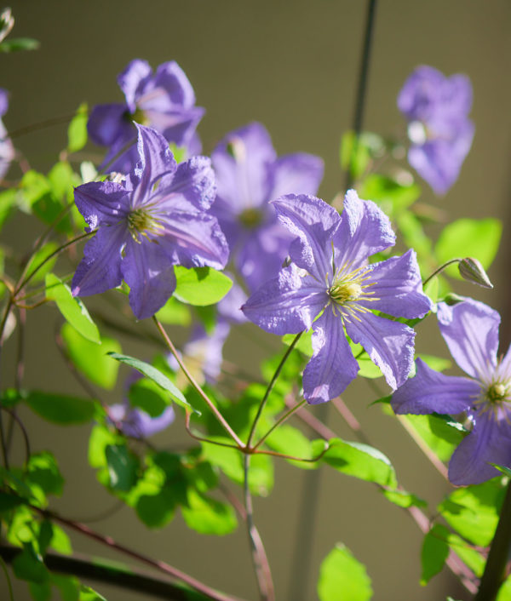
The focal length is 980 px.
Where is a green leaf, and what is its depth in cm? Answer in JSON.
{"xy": [154, 377], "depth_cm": 39.1}
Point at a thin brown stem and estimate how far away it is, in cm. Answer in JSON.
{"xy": [197, 385], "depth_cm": 40.6}
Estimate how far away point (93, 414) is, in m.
0.535
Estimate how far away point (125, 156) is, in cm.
50.7
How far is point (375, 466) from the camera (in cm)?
42.9
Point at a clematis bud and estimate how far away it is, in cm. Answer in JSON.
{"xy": [473, 272], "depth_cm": 42.6}
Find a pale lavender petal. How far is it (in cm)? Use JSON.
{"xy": [329, 360], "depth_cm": 39.6}
